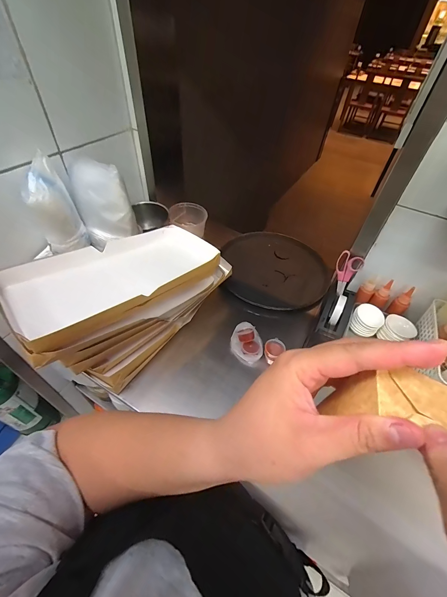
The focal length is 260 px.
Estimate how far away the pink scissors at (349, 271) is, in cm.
72.3
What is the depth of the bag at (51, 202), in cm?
66.3
